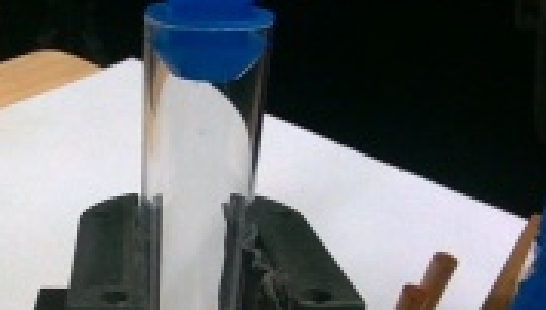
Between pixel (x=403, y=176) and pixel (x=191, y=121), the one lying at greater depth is pixel (x=403, y=176).
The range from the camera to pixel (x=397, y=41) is 0.935m.
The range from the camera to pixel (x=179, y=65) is 0.067m.
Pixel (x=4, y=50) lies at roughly 1.513m from the camera.
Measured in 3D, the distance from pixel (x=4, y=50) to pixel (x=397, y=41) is 0.977m.
